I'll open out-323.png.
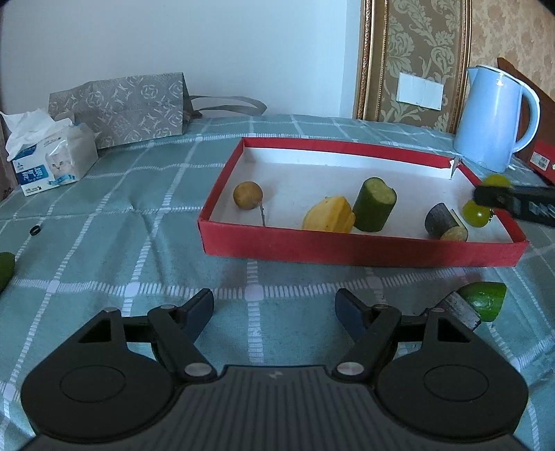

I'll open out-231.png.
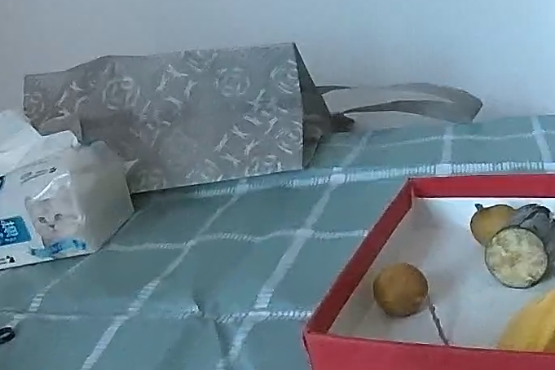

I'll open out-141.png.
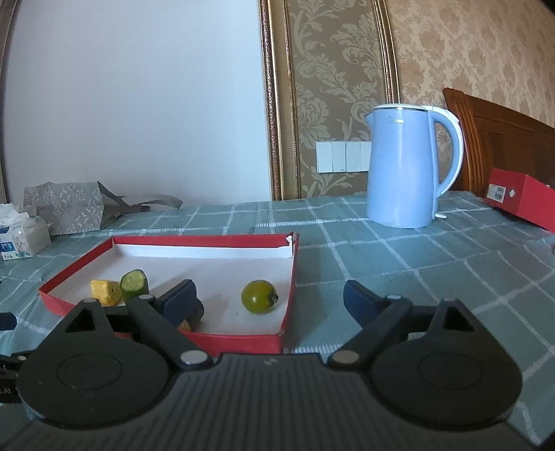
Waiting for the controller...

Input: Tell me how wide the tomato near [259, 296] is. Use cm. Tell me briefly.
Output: Somewhere near 3.6 centimetres.
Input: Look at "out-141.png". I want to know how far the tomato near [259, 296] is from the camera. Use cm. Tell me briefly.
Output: About 24.0 centimetres from the camera.
